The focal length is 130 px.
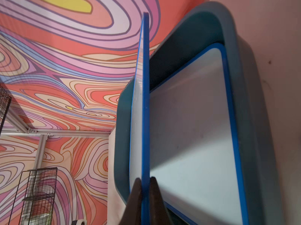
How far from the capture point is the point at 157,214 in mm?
61

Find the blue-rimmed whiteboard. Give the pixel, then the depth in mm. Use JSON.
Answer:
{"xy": [146, 97], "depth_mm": 99}

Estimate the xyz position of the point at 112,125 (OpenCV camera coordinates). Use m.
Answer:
(-0.237, 0.076, 0.785)

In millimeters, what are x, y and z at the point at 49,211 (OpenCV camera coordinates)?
(-493, 452, 602)

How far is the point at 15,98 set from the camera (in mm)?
462

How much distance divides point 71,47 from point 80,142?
0.640 m

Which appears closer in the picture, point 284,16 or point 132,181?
point 284,16

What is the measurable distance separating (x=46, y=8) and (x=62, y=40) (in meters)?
0.066

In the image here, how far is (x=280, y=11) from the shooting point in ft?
0.440

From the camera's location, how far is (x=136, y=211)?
0.208 feet

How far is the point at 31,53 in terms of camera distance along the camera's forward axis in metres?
0.313

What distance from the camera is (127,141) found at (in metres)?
0.373

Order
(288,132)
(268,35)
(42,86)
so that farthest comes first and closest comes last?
(42,86) → (268,35) → (288,132)

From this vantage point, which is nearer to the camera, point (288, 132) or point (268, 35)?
point (288, 132)

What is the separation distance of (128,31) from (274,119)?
29.5 centimetres

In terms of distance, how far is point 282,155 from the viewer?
12.2 centimetres

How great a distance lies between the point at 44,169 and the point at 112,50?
697 mm

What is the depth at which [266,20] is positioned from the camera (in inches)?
5.66
